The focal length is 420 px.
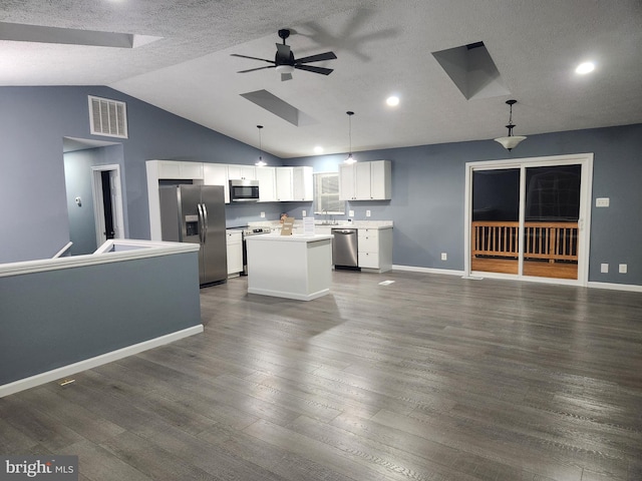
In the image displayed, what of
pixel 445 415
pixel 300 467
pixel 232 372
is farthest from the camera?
pixel 232 372

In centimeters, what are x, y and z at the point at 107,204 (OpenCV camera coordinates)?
(-352, -59, 691)

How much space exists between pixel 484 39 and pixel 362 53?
1.23 meters

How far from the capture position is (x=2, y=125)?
16.5 feet

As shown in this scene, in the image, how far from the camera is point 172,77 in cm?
557

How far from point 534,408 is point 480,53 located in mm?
4252

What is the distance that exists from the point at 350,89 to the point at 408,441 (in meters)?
4.43

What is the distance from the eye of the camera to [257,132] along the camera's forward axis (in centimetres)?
764

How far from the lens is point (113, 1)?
114 inches

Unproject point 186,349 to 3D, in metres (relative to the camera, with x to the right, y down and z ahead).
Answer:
(-1.25, 1.01, 3.89)

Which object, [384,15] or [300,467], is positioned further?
[384,15]

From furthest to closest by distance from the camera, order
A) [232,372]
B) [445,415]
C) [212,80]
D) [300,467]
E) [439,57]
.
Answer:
[212,80], [439,57], [232,372], [445,415], [300,467]

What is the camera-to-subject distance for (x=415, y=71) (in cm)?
484

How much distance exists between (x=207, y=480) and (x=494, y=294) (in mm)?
4886

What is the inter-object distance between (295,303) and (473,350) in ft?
8.11

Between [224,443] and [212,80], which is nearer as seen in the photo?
[224,443]

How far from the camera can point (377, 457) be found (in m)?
2.20

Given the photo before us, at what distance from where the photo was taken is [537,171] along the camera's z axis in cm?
723

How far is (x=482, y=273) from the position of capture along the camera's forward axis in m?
7.20

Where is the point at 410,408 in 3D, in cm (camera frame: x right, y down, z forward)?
(58, 109, 271)

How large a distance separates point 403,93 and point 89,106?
4310 mm

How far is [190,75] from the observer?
5.46 metres

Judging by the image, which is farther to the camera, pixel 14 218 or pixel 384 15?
pixel 14 218
